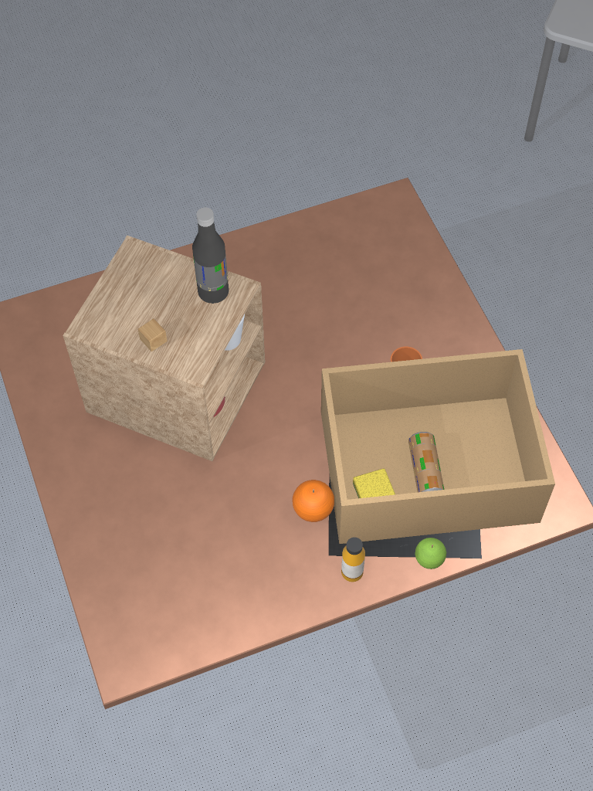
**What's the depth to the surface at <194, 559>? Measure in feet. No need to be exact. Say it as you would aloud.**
Eight feet

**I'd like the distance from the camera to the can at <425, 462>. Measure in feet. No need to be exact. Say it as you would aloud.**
Eight feet

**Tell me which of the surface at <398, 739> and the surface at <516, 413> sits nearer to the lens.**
The surface at <516, 413>

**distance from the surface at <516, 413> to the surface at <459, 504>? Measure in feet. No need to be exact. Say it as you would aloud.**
One foot

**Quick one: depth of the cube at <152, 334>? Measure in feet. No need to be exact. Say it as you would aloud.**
Seven feet

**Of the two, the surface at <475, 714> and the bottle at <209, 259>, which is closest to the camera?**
The bottle at <209, 259>

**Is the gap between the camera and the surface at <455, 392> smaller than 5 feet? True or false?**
False

